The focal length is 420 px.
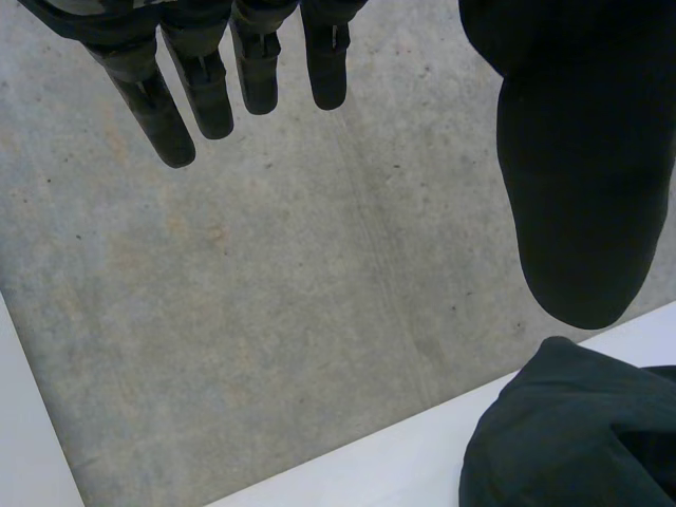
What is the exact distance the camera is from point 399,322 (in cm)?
73.0

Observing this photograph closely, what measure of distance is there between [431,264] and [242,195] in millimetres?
348

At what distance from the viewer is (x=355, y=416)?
717 millimetres

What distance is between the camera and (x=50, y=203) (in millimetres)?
621

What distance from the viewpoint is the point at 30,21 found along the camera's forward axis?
2.009 feet

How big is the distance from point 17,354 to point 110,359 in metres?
0.123

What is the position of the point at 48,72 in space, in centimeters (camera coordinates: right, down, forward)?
(-43.7, -27.8, 61.8)

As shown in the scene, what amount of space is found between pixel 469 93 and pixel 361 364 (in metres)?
0.524

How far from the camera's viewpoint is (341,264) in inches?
27.91

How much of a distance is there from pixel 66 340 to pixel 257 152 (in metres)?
0.414

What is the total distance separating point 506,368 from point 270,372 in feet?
1.424

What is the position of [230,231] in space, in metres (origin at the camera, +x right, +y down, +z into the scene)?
(-0.175, -0.041, 0.672)

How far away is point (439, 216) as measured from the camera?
742 mm

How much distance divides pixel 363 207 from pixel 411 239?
102 mm

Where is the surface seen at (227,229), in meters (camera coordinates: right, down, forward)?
(-0.180, -0.044, 0.671)

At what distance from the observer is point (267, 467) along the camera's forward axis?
689 mm

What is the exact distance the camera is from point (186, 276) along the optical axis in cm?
66.0

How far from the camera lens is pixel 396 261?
72.8 centimetres
